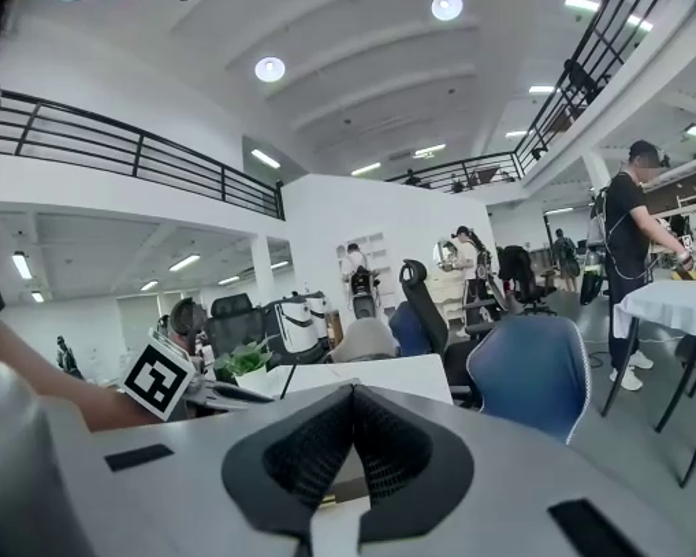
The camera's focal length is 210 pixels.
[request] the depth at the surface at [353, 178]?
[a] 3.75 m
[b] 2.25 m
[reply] [a] 3.75 m
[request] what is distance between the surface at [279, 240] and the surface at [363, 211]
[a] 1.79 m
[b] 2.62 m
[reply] [a] 1.79 m
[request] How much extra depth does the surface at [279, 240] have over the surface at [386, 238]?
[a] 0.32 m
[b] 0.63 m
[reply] [b] 0.63 m
